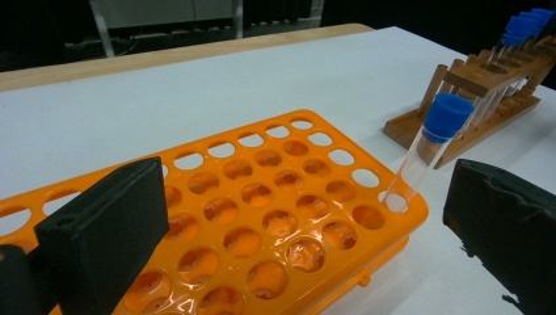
For this image, determine the depth of the rack at pixel (262, 202). I need it in meters. Round it. Answer: 0.16 m
Compare the depth of point (522, 152) and the tube at pixel (434, 146). Which is farther? Answer: Point (522, 152)
From this vantage point, how far off is point (28, 114) in meters? Round it. Answer: 0.27 m
